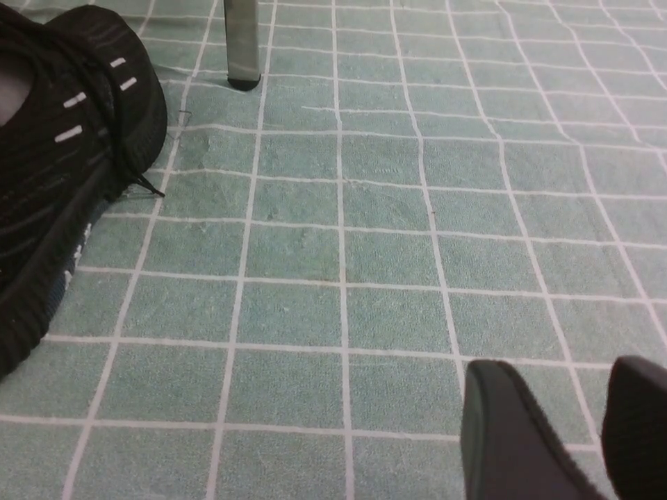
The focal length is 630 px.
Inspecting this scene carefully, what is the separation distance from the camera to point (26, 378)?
9.7 cm

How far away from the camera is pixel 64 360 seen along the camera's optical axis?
0.106 meters

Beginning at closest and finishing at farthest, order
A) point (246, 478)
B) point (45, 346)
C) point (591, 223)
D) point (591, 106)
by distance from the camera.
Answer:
point (246, 478) → point (45, 346) → point (591, 223) → point (591, 106)

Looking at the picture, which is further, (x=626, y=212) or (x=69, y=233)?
(x=626, y=212)

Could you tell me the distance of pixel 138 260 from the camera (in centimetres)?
31.6

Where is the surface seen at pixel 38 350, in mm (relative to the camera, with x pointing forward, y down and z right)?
(274, 44, -130)

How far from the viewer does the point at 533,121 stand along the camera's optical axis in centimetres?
43.0

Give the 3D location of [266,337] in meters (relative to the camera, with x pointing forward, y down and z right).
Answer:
(0.281, 0.039, -0.030)

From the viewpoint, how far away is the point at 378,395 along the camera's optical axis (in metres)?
0.260

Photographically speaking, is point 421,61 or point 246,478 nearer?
point 246,478

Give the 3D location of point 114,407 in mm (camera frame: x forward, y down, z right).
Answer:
(252, 64, -89)

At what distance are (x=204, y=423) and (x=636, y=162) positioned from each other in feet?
1.007

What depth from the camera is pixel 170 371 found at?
26.6cm

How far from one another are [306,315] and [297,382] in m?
0.038

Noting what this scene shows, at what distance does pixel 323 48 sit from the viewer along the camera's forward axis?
505 mm

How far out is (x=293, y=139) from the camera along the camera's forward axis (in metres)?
0.404

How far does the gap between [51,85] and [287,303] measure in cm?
14.4

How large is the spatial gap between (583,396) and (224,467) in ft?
0.490

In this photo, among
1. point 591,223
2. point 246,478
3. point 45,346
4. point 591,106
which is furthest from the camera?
point 591,106

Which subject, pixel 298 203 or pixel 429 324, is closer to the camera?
pixel 429 324

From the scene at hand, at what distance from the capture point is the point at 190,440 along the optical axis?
242 millimetres

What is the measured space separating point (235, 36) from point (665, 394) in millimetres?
384

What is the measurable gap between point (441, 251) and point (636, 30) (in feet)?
1.140
